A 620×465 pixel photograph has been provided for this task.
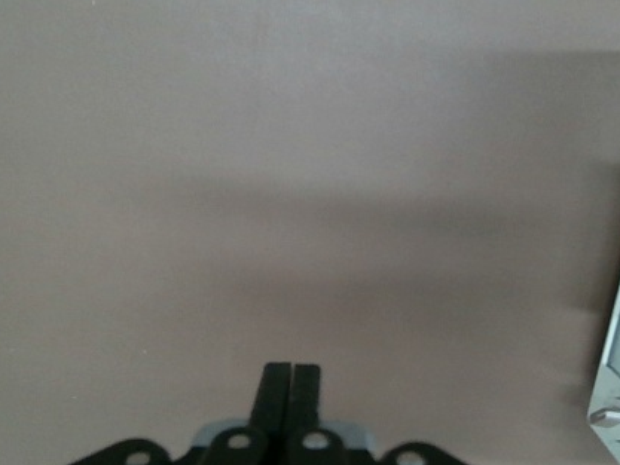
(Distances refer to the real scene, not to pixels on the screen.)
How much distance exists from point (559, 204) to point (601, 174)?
48 millimetres

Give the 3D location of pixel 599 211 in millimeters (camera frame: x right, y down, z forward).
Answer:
(281, -20, 542)

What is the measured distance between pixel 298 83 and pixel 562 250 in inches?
11.93

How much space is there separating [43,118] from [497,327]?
48.4 cm

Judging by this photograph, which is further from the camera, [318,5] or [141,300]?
[141,300]

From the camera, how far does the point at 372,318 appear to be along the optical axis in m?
0.58

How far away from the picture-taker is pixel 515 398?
1.934 ft

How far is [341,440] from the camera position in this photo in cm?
11.0

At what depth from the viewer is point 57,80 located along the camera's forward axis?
53.4cm

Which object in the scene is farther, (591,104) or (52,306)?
(52,306)

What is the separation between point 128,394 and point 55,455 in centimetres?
10.5

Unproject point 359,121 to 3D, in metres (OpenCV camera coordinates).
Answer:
(0.046, -0.105, 0.532)

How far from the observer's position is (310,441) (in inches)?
4.35

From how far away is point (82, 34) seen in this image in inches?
20.62

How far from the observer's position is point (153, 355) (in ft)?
1.94

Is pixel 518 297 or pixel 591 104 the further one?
pixel 518 297

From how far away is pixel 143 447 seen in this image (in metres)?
0.11

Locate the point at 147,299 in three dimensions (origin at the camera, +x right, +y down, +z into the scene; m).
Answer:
(-0.159, 0.065, 0.579)

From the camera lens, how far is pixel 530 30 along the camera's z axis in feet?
1.66

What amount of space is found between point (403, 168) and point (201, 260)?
0.21 m

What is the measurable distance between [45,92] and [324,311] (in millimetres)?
338
